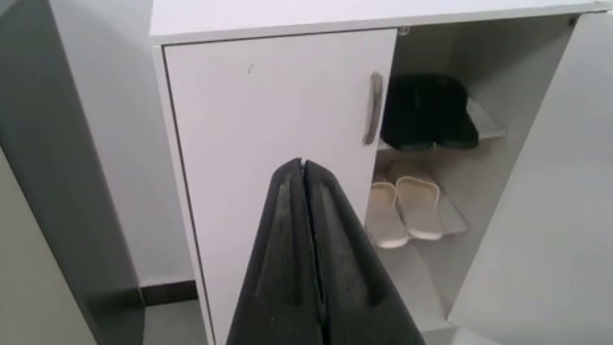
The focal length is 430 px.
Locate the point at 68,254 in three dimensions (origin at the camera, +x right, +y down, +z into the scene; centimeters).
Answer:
(-34.0, 11.7, 57.9)

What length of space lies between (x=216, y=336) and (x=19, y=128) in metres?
0.46

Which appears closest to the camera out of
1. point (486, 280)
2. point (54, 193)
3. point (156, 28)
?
point (156, 28)

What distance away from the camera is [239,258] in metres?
0.62

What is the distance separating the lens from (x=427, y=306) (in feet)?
2.97

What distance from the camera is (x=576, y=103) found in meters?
0.58

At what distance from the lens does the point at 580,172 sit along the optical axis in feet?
2.03

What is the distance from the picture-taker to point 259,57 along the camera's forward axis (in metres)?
0.45

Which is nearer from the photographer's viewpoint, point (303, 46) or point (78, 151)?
point (303, 46)

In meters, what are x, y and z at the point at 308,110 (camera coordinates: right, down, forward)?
(0.001, -0.071, 0.504)

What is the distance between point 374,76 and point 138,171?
1.737ft

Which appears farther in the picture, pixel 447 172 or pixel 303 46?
pixel 447 172

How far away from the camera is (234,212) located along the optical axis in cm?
56.8

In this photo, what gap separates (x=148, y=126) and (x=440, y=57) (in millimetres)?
545

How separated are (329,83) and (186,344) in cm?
75.2

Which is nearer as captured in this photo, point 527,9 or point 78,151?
point 527,9

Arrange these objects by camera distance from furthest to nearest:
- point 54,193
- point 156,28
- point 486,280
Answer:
point 486,280
point 54,193
point 156,28

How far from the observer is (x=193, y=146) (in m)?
0.49

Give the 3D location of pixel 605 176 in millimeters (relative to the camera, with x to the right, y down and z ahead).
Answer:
(401, 6, 610)

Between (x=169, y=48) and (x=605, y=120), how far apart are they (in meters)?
0.54

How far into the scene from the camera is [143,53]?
0.69m

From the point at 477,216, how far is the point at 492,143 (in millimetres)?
131

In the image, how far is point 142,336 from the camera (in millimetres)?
966
